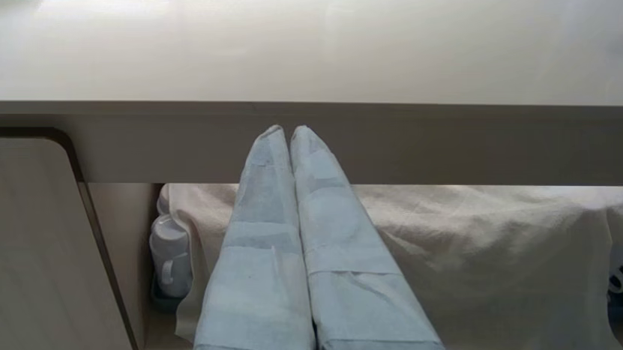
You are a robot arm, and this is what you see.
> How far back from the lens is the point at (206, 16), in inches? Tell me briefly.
The range from the camera to the point at (206, 16) is 20.5 in.
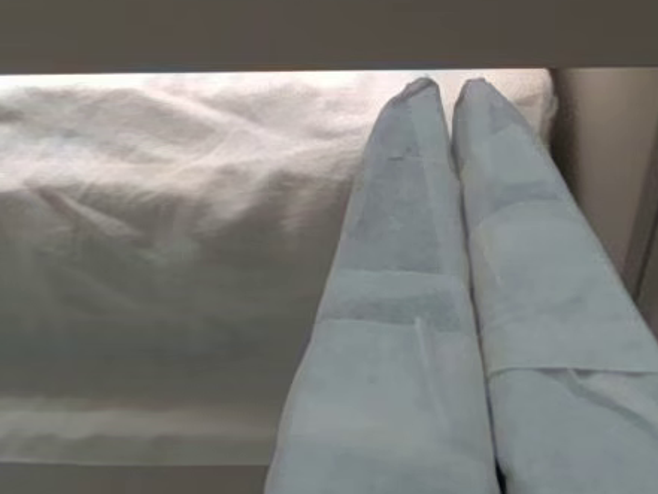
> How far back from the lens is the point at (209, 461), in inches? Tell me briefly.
The range from the camera to the point at (209, 461) is 33.9 in.
